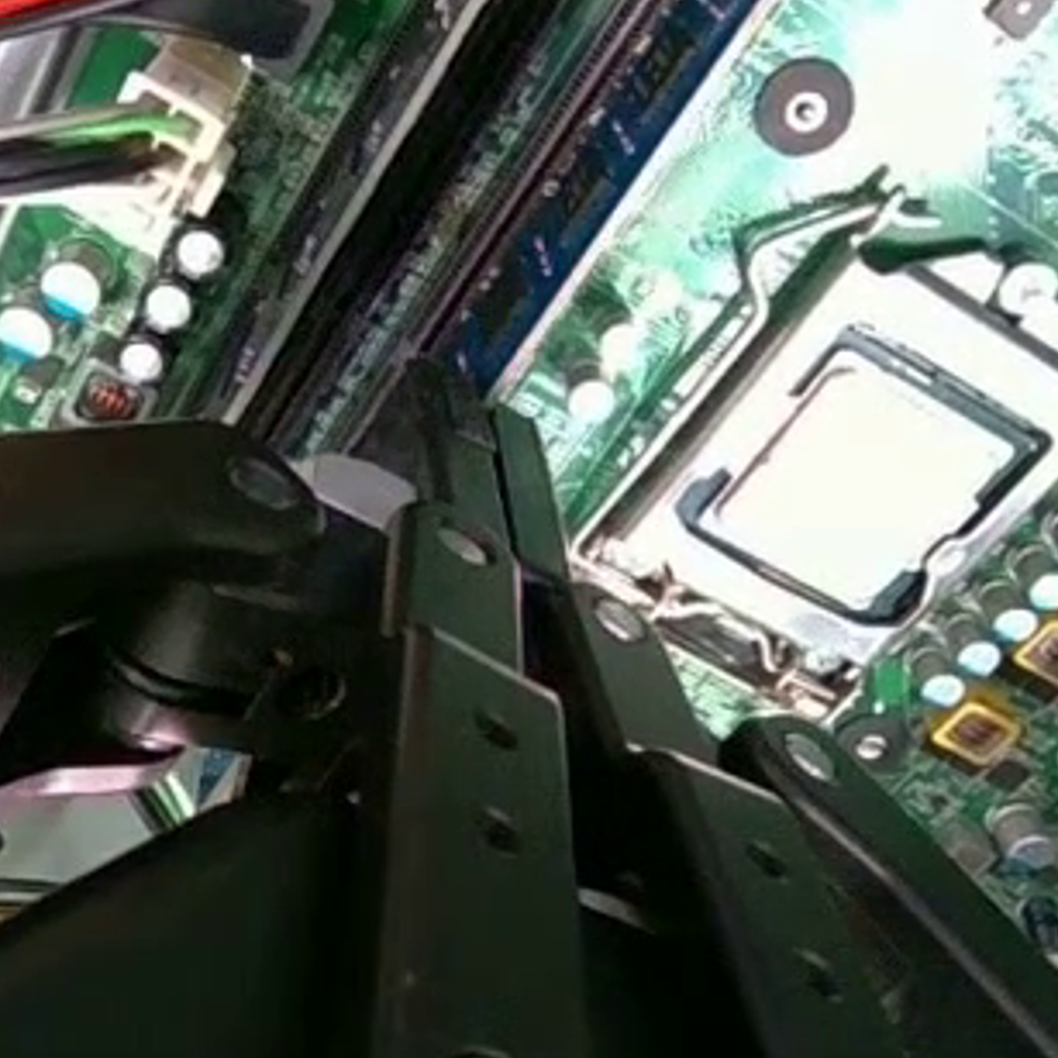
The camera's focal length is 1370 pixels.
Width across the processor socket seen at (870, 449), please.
0.058 metres
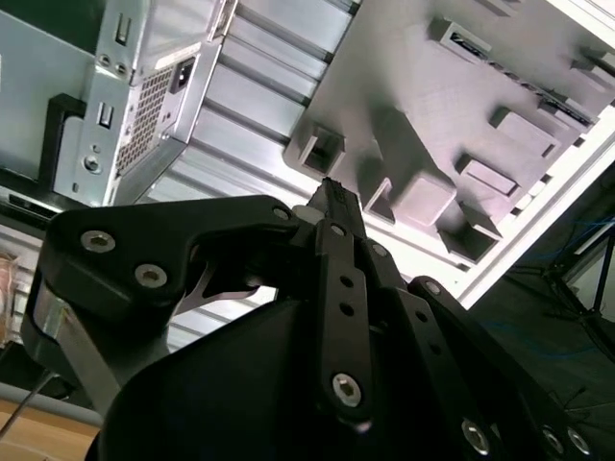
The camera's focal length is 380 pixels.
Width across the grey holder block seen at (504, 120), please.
0.018 metres
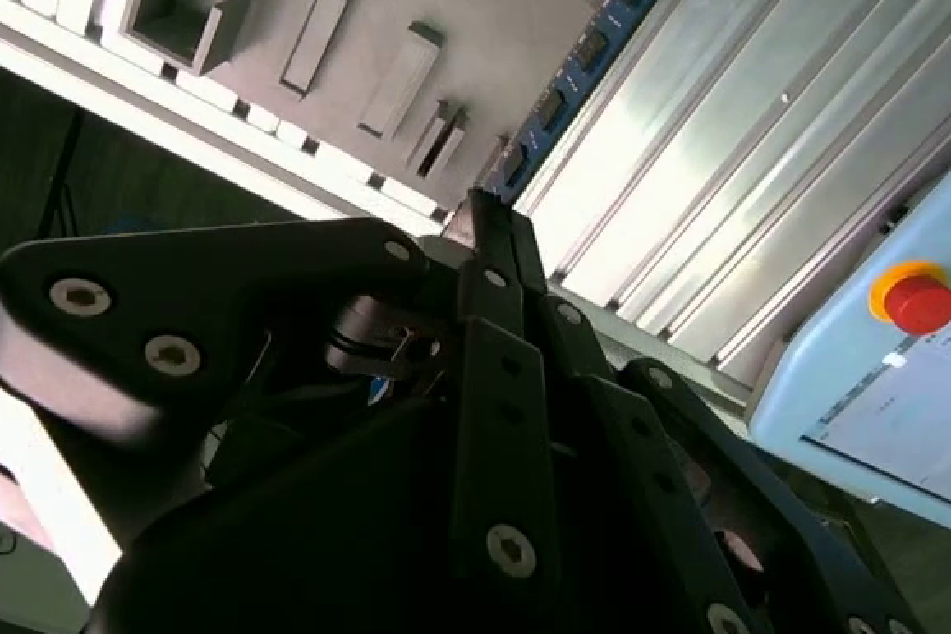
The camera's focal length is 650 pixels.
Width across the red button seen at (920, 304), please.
0.030 metres
